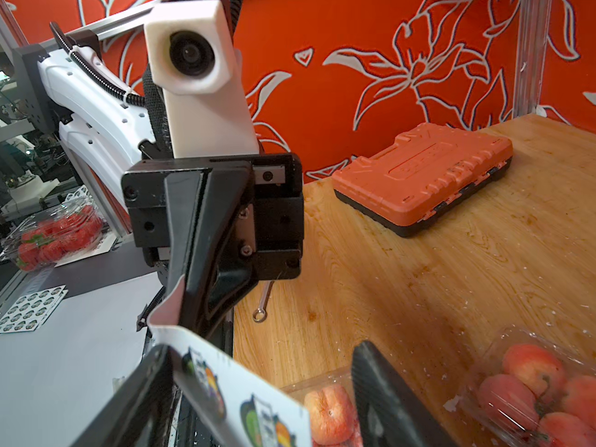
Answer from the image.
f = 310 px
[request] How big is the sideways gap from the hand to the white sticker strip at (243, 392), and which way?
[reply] left 0.5 cm
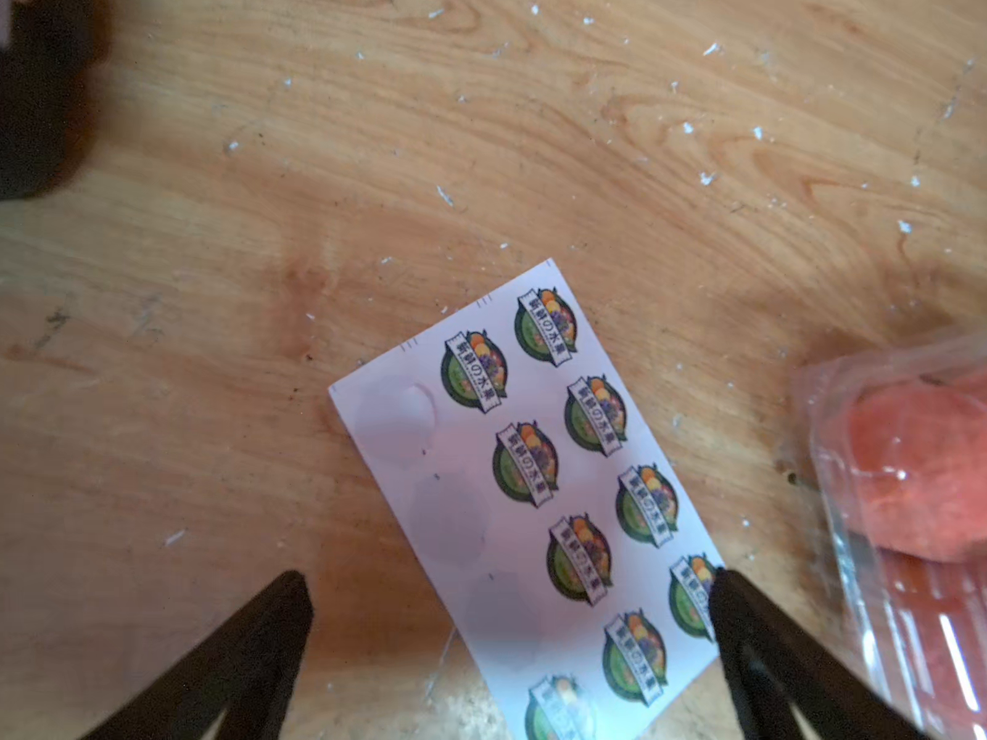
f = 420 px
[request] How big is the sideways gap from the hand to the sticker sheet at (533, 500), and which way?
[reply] right 0.8 cm
